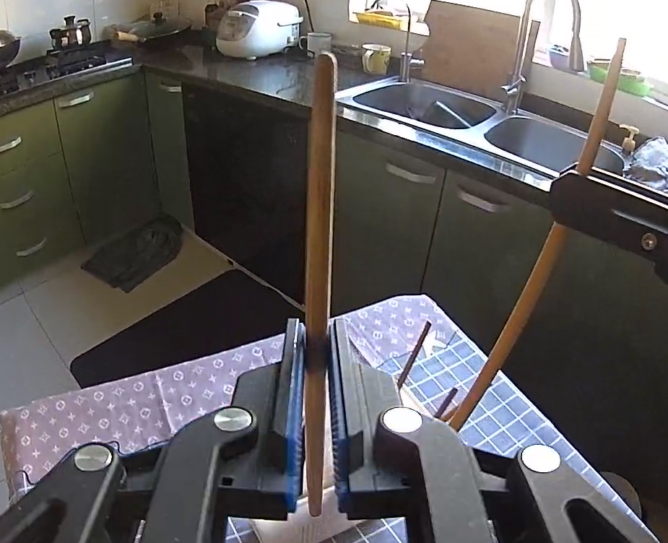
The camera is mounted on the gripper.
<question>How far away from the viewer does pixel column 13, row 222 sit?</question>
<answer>137 cm</answer>
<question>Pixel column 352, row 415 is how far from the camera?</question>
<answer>9 cm</answer>
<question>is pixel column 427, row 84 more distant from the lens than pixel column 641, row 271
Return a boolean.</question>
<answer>true</answer>
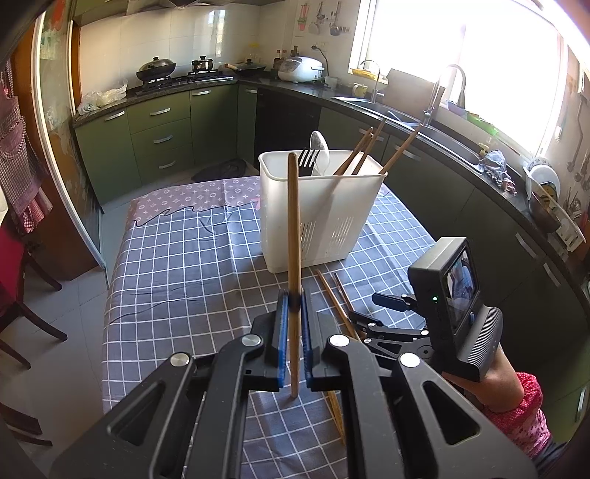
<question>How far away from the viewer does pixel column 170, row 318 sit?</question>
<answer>25 cm</answer>
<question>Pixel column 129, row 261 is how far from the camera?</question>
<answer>30 cm</answer>
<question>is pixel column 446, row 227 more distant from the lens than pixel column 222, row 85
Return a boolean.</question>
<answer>false</answer>
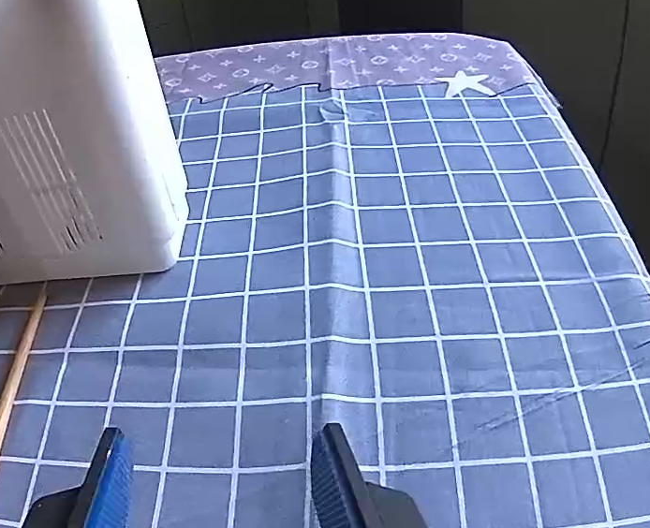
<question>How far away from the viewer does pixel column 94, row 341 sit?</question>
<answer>23 cm</answer>
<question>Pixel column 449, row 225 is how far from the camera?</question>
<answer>27 cm</answer>
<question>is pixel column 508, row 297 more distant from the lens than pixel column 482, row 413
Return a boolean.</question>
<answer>true</answer>
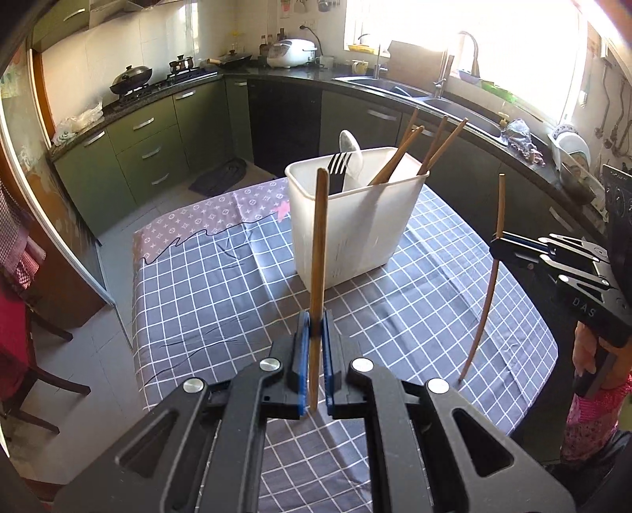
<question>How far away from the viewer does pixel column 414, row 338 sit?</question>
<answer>28 cm</answer>
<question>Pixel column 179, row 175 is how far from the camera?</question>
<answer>152 cm</answer>
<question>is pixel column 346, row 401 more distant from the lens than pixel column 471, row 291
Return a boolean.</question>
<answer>false</answer>
